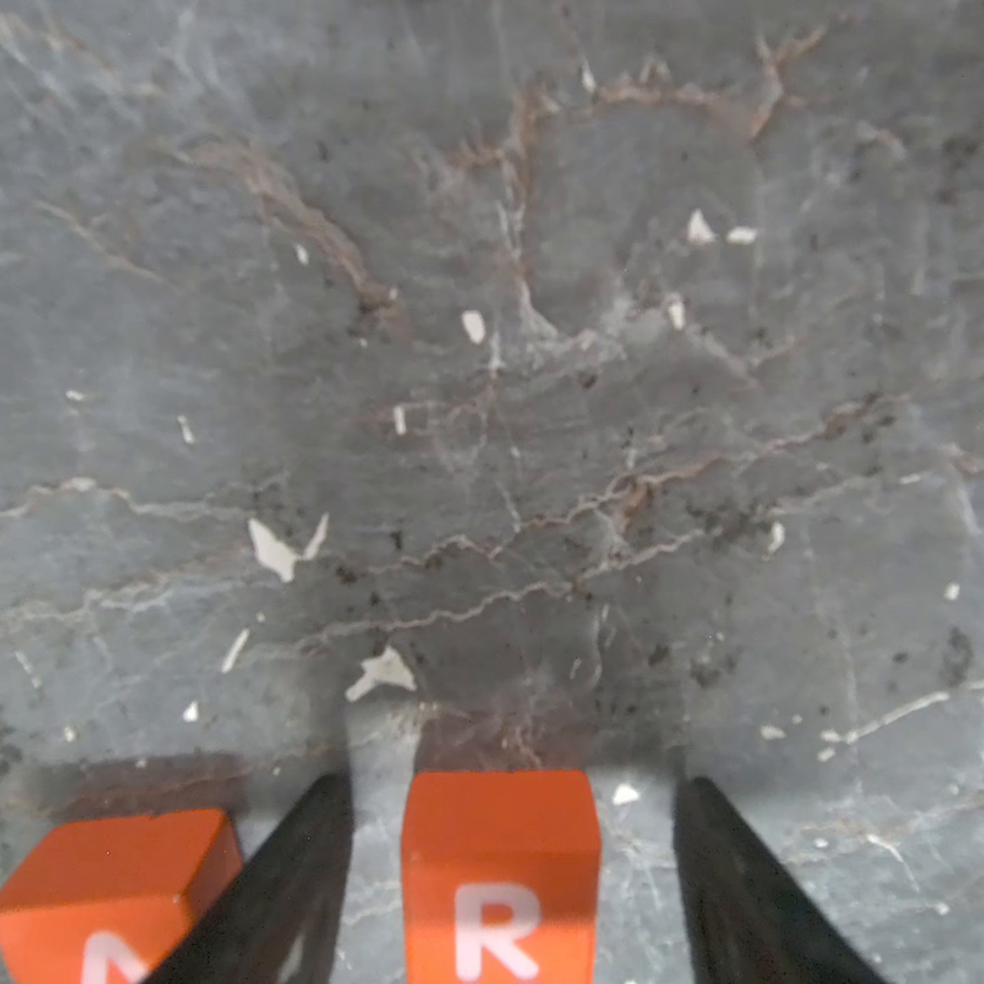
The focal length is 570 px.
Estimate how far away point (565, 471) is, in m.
0.08
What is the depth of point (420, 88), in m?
0.07
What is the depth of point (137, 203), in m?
0.07
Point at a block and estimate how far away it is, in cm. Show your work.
Pixel: (503, 833)
Edges: (401, 877), (598, 877)
Span in pixels = 598 - 401 = 197 px
True span: about 2.8 cm
Distance from the camera = focal length * true span / span in pixels = 570 * 2.8 / 197 = 8.1 cm
